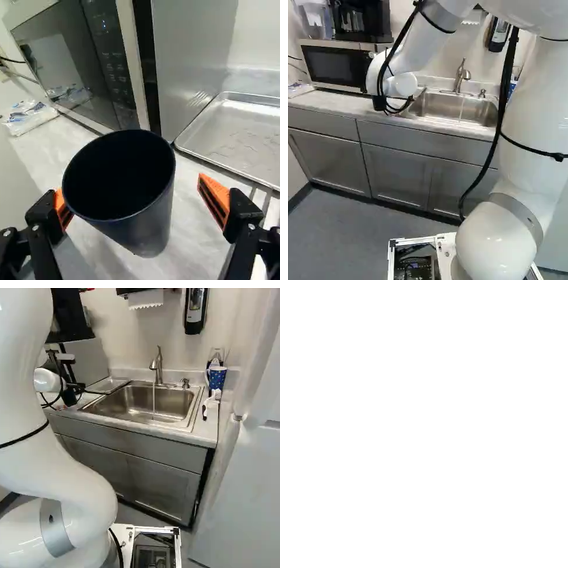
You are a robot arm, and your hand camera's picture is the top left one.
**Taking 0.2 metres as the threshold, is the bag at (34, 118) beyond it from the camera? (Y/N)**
Y

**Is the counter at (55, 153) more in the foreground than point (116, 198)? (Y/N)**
N

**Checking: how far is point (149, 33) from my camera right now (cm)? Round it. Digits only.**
16

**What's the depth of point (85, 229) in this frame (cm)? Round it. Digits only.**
22

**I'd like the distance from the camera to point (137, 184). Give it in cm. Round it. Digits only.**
17

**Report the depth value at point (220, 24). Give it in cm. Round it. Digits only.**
28

